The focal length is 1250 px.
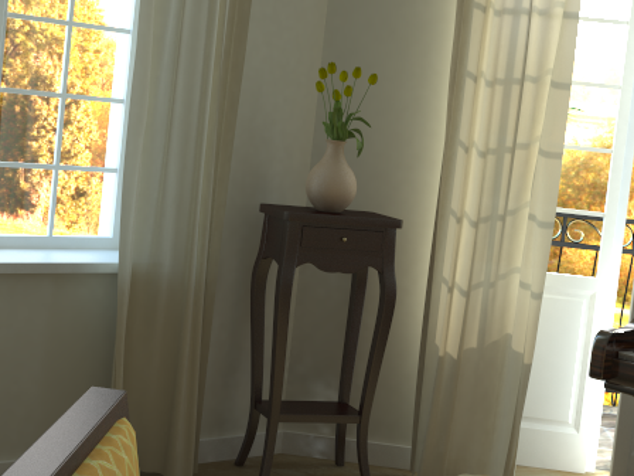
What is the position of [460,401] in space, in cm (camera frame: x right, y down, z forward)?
(61, 69, 543)

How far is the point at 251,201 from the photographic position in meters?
5.31

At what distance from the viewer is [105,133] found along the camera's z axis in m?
5.15

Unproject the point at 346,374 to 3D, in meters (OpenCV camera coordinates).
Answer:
(0.12, 0.58, 5.42)

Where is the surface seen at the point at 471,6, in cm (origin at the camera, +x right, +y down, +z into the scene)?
(65, -97, 528)

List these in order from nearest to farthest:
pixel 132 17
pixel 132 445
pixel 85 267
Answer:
pixel 132 445 → pixel 85 267 → pixel 132 17

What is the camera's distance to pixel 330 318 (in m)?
5.57

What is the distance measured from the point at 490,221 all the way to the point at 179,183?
4.46 feet

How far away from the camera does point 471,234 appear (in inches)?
208

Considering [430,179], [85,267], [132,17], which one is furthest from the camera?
[430,179]

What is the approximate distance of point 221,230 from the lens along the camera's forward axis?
16.3 feet

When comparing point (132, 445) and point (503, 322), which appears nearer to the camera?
point (132, 445)

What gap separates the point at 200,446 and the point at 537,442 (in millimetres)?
1610

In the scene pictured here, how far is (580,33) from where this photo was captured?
5711mm

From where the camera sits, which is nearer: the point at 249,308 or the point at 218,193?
the point at 218,193

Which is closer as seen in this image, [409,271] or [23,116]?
[23,116]

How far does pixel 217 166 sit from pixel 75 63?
2.33 feet

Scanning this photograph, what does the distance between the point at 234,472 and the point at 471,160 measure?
1.64 meters

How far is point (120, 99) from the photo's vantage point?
5167mm

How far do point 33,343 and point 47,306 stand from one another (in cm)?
15

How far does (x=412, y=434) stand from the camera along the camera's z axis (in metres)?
5.47

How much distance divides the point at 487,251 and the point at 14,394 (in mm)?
2036

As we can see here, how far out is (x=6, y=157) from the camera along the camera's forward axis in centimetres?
486
